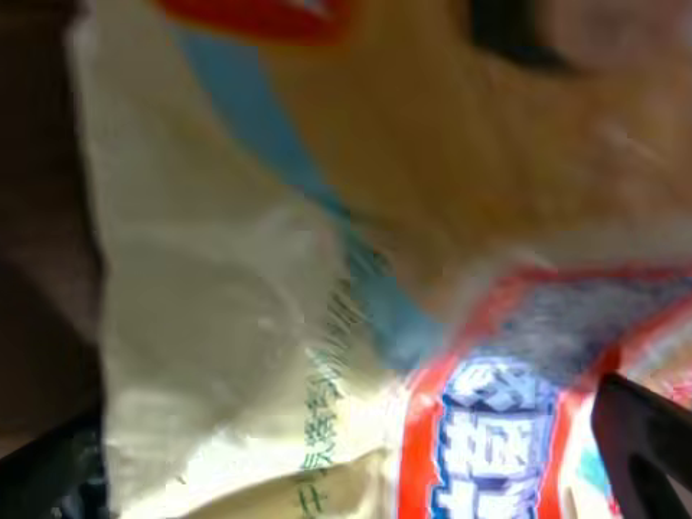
Input: What's the depth to the bag at (320,289) (cm)? Answer in JSON.
Output: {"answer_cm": 8.4}
Input: Range to the surface at (104,225) (cm)? Answer in JSON.
Output: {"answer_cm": 7.9}
Input: The surface at (392,389) — depth (cm)? Answer in JSON.
Output: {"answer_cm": 8.7}
